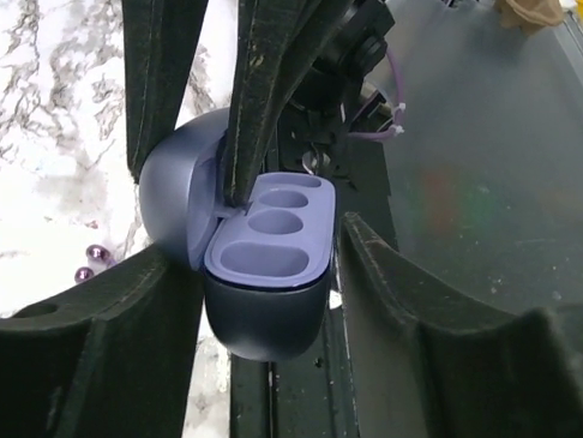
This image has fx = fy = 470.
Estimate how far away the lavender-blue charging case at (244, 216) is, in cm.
10.3
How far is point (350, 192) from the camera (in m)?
0.449
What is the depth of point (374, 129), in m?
0.511
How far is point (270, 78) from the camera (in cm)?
10.0
